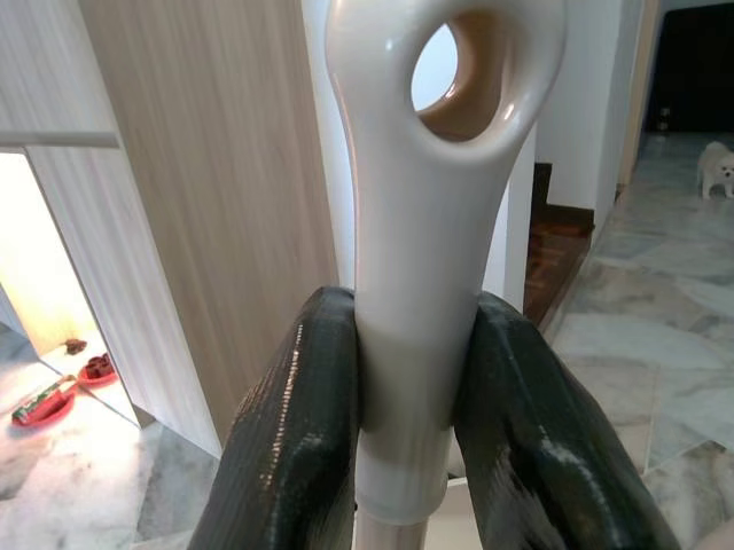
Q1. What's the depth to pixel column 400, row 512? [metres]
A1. 0.099 metres

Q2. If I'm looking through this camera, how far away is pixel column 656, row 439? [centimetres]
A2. 107.5 centimetres

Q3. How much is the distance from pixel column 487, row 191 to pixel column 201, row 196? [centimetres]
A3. 84.4 centimetres

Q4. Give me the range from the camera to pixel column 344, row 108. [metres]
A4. 0.064 metres

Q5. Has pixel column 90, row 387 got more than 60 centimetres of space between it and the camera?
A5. yep

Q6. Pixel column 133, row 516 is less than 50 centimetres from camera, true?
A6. nope

